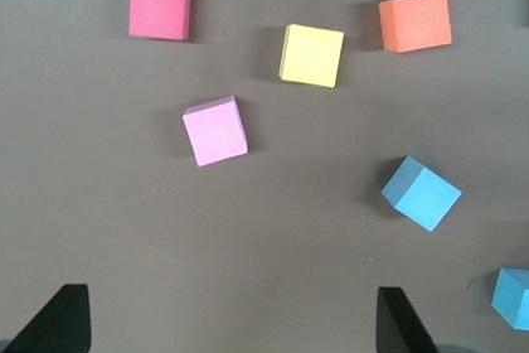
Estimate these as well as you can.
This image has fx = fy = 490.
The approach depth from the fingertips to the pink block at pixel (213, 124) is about 15.8 inches.
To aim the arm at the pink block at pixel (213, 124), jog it 1.9 inches left and 1.3 inches up.
